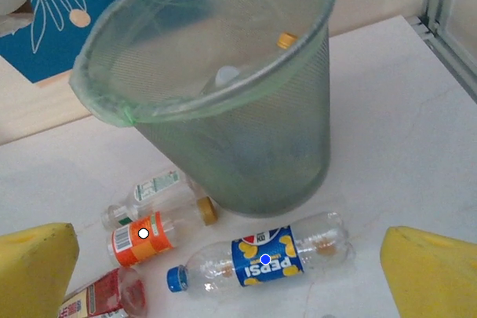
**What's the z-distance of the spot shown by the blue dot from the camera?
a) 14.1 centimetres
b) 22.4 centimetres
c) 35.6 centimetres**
c

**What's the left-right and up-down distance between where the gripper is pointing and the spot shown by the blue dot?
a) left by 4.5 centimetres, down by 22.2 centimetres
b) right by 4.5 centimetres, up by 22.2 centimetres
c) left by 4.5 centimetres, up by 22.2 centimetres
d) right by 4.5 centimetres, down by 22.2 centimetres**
d

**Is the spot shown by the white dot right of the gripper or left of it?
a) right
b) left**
b

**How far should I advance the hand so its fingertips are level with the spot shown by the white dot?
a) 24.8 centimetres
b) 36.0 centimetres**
a

